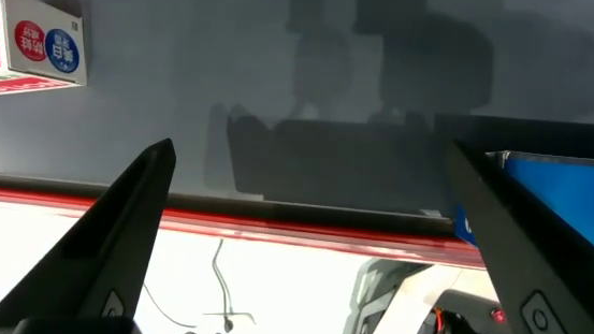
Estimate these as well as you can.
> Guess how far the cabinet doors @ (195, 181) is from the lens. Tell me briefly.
I can't spot any cabinet doors.
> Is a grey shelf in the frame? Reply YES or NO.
YES
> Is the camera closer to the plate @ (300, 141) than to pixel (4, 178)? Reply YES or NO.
This image doesn't seem to have a plate in it.
